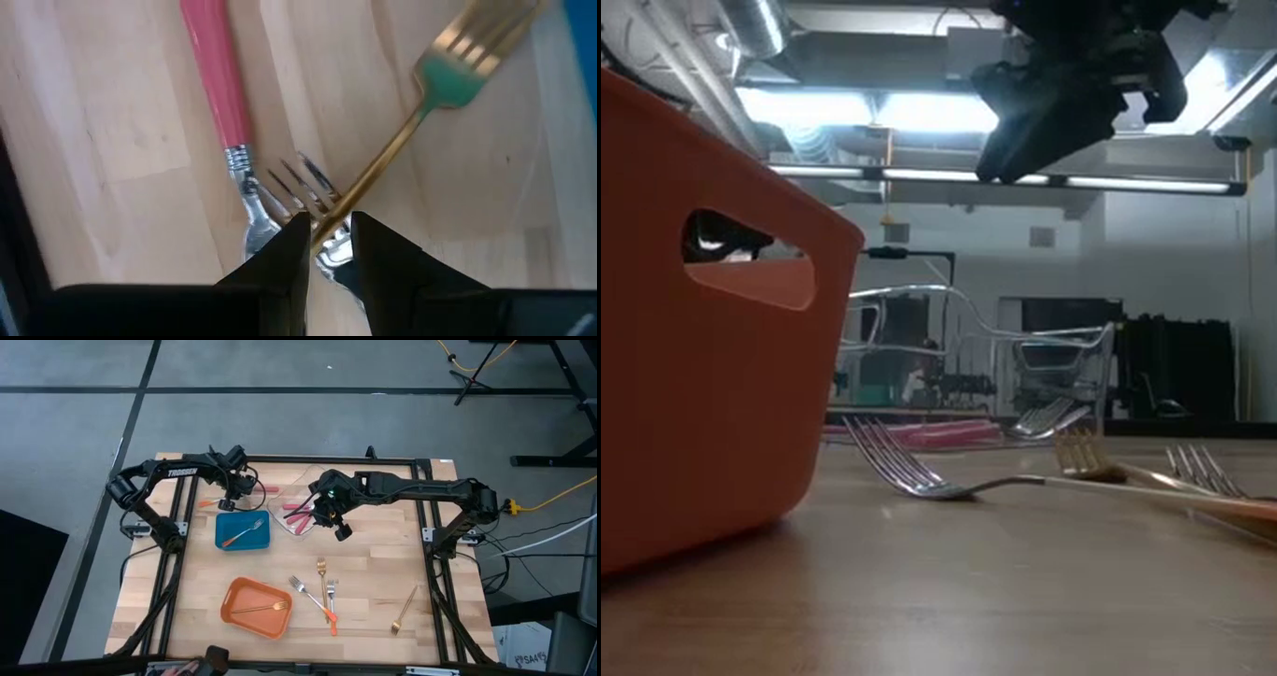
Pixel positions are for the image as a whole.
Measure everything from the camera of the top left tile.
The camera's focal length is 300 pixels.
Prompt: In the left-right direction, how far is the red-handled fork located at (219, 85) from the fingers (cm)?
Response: 4.4 cm to the left or so.

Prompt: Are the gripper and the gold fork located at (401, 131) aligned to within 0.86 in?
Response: no

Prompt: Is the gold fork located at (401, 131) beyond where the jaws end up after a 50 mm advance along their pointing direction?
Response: no

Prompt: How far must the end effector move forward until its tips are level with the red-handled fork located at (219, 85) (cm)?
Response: Around 3.3 cm to go.

